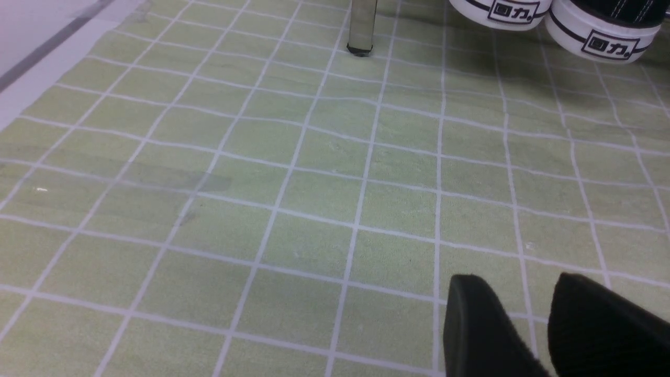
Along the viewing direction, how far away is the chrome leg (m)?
~0.37 m
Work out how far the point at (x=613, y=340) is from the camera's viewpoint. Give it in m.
~0.10 m
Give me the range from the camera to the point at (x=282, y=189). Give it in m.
~0.28 m
